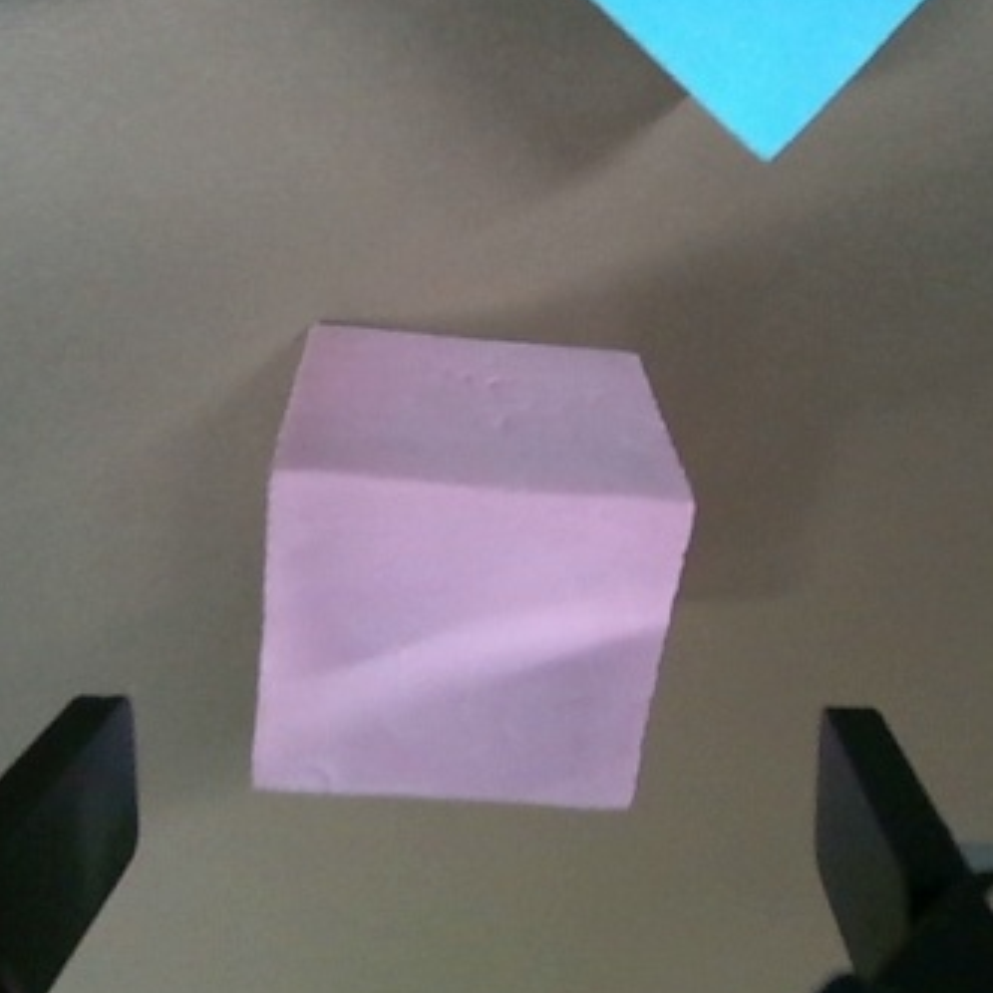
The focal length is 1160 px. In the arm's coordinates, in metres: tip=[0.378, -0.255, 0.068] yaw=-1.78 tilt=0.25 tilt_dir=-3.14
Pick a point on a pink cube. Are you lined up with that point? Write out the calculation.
Pink cube: at (468, 572)
Going straight down, the gripper lands at: (478, 683)
Gap right in the image ~ 0.000 m
Gap up in the image ~ 0.020 m
Image right, in the arm's axes = (cos(yaw), sin(yaw)) = (cos(-1.78), sin(-1.78)) = (-0.208, -0.978)
Image up, in the arm's axes = (-sin(yaw), cos(yaw)) = (0.978, -0.208)
Move = gap right * image right + gap up * image up = 0.000 * (-0.208, -0.978) + 0.020 * (0.978, -0.208) = (0.020, -0.004) m
Goal = tip + move = (0.378, -0.255) + (0.020, -0.004) = (0.398, -0.259) m
Distance to move = sqrt(0.020**2 + (-0.004)**2) = 0.02040 m
Lined up (within 0.02 m)? 0.02040 >= 0.02, so no
